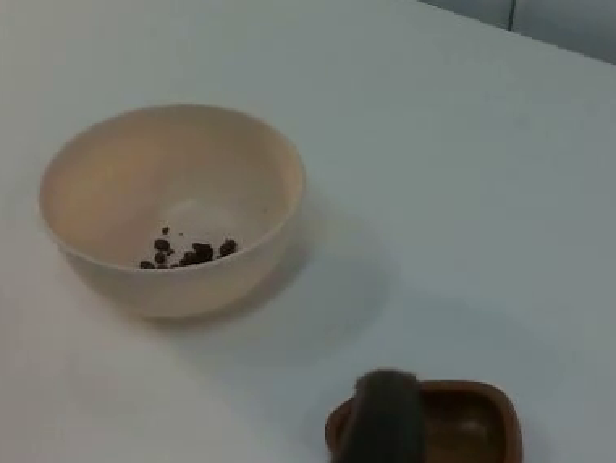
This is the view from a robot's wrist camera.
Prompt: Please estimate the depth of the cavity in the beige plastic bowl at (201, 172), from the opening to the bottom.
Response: 0.065 meters

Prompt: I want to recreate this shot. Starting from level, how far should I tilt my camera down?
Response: 43 degrees

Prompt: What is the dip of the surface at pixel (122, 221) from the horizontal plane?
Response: 50 degrees

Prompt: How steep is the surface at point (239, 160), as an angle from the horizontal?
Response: 74 degrees

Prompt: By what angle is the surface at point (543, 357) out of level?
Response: 0 degrees

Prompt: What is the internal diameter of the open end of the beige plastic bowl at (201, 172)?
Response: 0.135 meters

